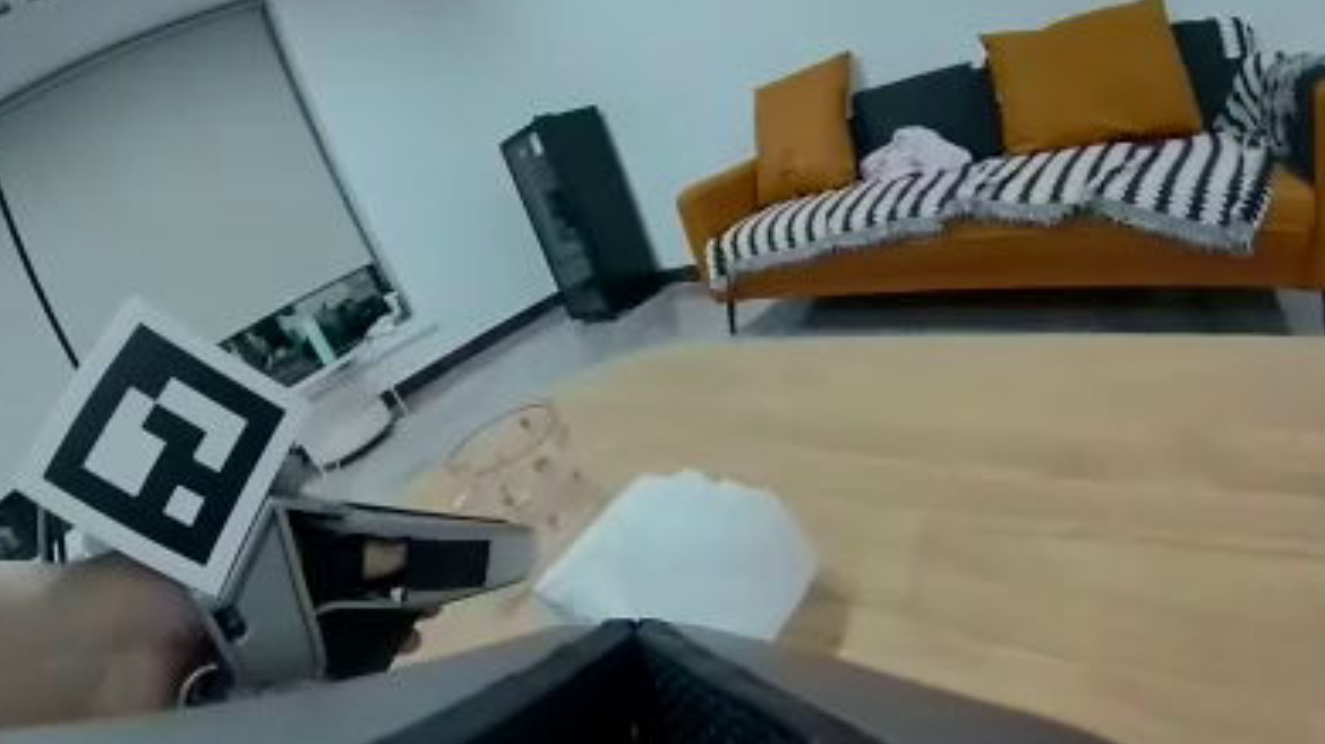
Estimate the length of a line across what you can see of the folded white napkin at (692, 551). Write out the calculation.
Real span ≈ 12.3 cm
Opposite edges: (577, 540), (817, 564)
Span in pixels = √((817 - 577)² + (564 - 540)²) = 241 px
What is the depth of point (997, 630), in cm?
18.0
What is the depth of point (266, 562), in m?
0.123
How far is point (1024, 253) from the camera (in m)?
0.928
